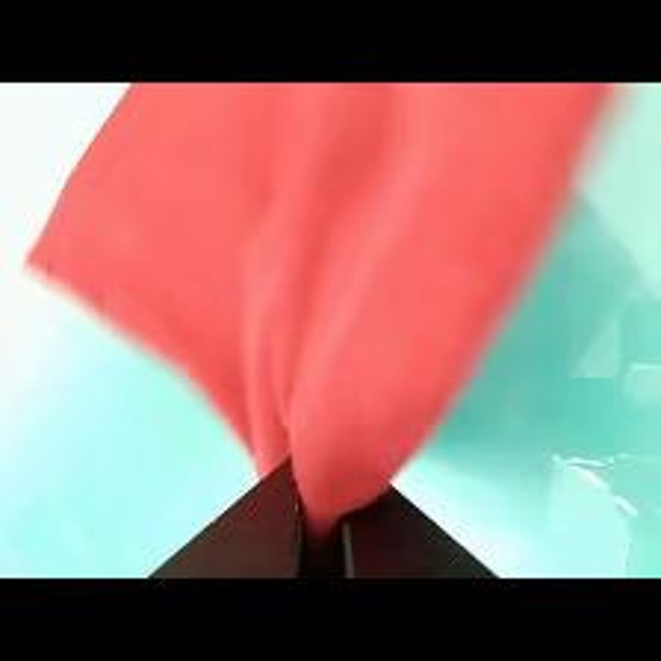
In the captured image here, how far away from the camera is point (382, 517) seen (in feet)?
0.427

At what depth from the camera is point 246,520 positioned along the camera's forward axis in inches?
4.86

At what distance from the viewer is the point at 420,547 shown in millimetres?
115

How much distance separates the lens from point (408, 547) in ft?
0.378

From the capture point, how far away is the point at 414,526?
12.3 centimetres
